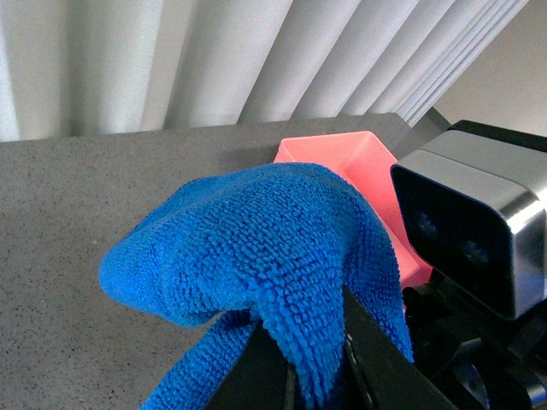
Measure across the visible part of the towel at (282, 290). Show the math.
Actual size ≈ 7.4 cm
Edges: (161, 317), (397, 265)
Size in pixels = √((397 − 161)² + (317 − 265)²) = 242 px
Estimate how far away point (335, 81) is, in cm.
77.9
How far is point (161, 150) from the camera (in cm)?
56.1
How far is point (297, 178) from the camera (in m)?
0.100
